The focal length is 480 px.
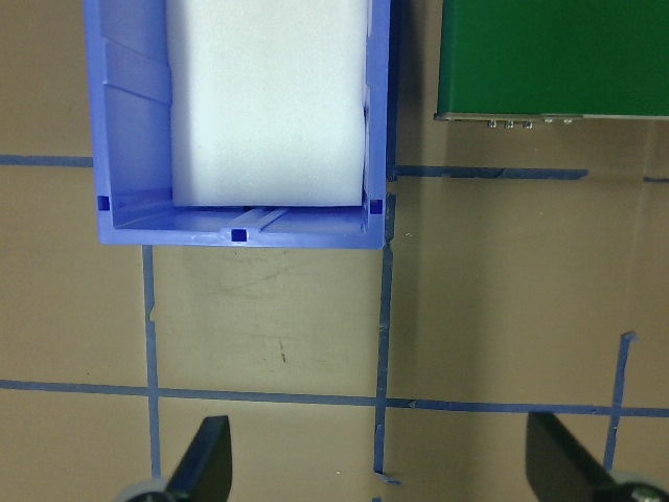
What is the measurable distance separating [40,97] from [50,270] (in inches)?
6.74

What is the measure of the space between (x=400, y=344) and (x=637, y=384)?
0.792 ft

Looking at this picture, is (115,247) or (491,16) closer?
(491,16)

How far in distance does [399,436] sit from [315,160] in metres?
0.30

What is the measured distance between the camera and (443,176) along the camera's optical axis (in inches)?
18.08

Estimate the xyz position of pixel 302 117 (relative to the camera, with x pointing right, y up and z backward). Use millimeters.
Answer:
(-32, 118, -427)

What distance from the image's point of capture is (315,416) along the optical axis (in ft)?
1.69

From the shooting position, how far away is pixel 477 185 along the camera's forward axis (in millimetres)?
459

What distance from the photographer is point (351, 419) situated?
512mm

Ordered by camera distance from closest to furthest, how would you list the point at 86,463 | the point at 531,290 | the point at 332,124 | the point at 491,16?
the point at 491,16
the point at 332,124
the point at 531,290
the point at 86,463

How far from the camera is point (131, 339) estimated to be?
508 mm

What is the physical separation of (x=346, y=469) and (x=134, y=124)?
40.1 centimetres

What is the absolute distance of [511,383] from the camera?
0.49 metres

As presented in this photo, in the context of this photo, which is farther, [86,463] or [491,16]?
[86,463]

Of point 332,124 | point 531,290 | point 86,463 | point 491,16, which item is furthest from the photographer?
point 86,463

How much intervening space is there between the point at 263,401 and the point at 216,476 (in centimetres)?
40.4

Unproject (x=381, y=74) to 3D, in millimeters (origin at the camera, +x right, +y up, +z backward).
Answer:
(28, 117, -319)

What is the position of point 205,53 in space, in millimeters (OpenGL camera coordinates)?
(-116, 173, -422)

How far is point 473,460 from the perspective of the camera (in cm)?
51.3

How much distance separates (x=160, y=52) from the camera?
0.41 meters

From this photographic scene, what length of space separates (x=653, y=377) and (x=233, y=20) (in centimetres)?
52.6

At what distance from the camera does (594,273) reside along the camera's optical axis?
469 millimetres

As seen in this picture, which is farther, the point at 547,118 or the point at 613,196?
the point at 613,196
